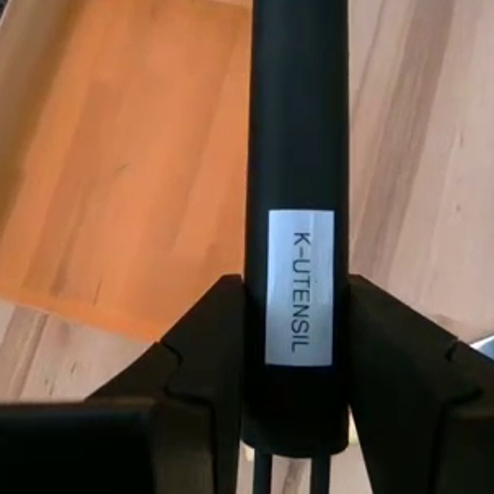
To pick up the small silver label at (300, 238), how wide is it across?
0.011 metres.

how long is the thing, the small silver label at (300, 238)
0.027 metres.

distance from camera to the small silver label at (300, 238)?
0.095 metres.

